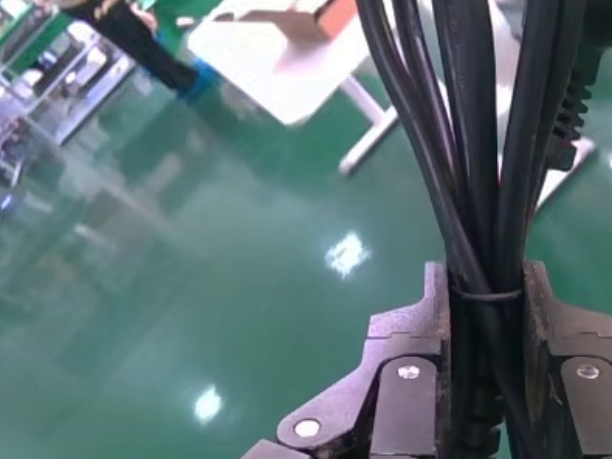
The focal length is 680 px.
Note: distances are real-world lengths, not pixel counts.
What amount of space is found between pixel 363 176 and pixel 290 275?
1.336ft

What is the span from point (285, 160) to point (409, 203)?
0.81 m

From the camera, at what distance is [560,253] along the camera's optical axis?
4.884 feet

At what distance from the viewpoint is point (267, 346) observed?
6.800 feet

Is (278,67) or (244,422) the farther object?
(244,422)

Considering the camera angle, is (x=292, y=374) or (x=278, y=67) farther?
(x=292, y=374)

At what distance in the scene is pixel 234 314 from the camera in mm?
2302

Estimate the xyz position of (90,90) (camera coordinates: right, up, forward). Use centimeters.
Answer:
(-147.2, 96.5, 524.1)

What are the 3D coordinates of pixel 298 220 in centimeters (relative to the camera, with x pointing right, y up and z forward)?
(-1.7, 2.7, 238.2)

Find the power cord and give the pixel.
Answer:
(470, 87)

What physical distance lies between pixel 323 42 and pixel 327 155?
121.7 cm

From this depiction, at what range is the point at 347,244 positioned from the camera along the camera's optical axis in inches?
82.76

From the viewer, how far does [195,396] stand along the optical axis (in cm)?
217.0

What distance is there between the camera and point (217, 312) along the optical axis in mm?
2371

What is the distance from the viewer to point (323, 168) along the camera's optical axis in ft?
8.17

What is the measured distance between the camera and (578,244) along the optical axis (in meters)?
1.46

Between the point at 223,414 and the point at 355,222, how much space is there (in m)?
0.70
